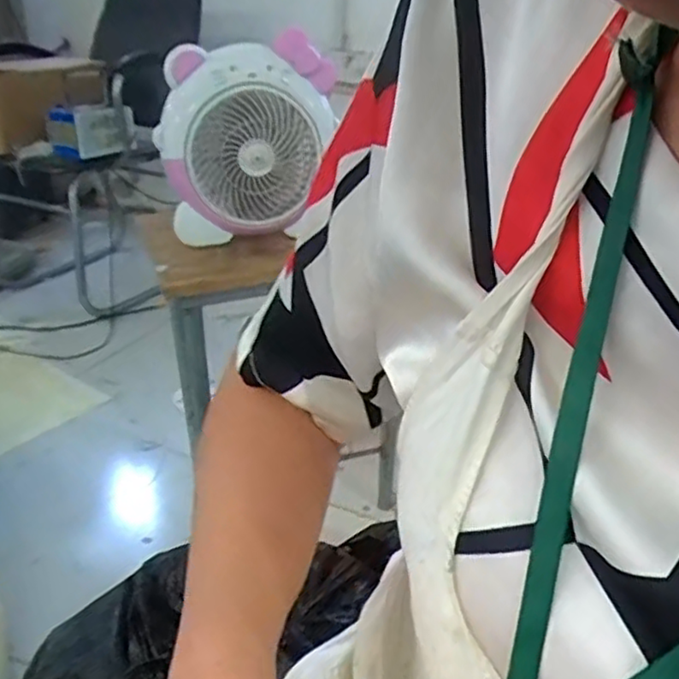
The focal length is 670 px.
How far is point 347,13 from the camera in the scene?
213.3 centimetres

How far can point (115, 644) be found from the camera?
0.780 metres

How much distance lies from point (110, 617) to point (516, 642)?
71.3 centimetres

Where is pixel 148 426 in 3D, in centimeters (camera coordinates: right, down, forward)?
(-42.1, 19.1, 148.5)

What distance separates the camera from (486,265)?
23.8cm

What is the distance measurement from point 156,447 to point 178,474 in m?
0.085

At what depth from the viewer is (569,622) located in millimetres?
217

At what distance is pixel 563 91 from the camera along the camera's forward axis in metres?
0.211

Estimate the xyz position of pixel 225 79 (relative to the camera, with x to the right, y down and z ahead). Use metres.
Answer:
(-0.162, -0.369, 0.959)

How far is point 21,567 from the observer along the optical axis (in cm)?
108.5

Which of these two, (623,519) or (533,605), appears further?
(533,605)

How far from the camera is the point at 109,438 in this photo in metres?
1.483

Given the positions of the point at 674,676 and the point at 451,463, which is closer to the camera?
the point at 674,676

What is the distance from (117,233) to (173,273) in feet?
4.973

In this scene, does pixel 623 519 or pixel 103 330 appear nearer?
pixel 623 519

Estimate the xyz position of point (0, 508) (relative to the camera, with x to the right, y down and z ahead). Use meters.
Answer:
(-0.655, 0.326, 1.301)

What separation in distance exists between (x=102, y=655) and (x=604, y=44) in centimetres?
80.5

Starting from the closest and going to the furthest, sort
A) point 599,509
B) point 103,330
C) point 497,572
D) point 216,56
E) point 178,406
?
1. point 599,509
2. point 497,572
3. point 216,56
4. point 178,406
5. point 103,330

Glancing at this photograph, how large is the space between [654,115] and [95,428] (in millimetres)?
1451

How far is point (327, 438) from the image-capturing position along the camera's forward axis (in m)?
0.383

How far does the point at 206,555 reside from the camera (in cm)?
33.1

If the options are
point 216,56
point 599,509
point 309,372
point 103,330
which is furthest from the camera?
point 103,330

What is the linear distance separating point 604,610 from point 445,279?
0.118 m
